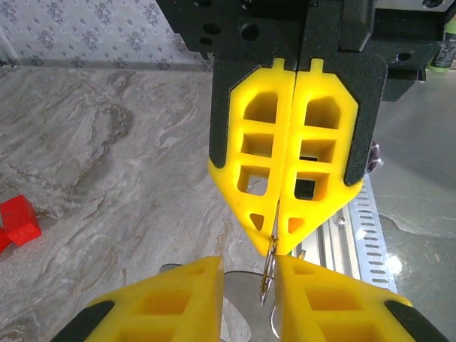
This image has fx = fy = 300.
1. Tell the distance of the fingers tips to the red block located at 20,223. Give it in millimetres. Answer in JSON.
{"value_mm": 408}
